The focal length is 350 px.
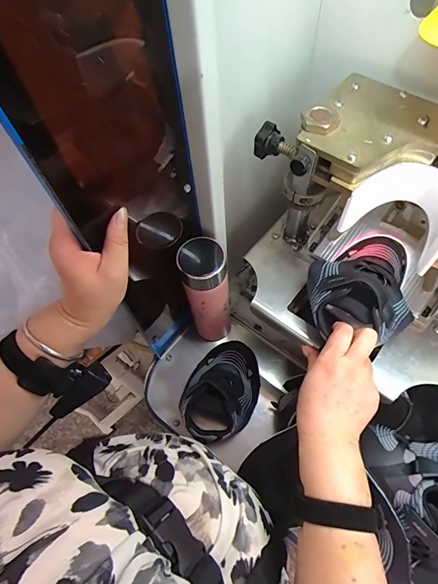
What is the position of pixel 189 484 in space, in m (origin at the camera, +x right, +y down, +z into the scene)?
(-0.028, 0.181, 0.317)

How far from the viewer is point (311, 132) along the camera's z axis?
1.159ft

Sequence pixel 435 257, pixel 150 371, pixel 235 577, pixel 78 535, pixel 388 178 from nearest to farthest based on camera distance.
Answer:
pixel 78 535, pixel 235 577, pixel 435 257, pixel 388 178, pixel 150 371

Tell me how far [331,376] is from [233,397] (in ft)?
0.67

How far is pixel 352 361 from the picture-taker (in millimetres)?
356

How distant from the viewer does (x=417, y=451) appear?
1.451 ft

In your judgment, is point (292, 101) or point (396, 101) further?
point (292, 101)

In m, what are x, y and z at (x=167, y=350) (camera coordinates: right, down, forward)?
(-0.091, 0.105, 0.614)

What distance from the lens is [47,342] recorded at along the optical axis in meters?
0.36

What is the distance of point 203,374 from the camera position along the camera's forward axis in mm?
571

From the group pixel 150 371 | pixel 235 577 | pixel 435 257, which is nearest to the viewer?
pixel 235 577

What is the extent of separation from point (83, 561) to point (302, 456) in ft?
0.70

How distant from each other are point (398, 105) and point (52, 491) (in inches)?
18.52

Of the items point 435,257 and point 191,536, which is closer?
point 191,536

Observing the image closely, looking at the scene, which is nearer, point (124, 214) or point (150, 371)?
point (124, 214)

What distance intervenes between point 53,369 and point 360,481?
1.060 feet

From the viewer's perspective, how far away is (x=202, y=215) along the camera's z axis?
44.3 centimetres

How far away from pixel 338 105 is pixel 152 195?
0.977 ft

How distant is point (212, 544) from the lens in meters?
0.28

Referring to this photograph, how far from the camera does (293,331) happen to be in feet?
1.45

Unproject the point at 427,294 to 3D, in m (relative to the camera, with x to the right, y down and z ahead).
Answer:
(0.260, 0.004, 0.421)

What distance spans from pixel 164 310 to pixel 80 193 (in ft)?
0.81

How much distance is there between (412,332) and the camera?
0.43 meters
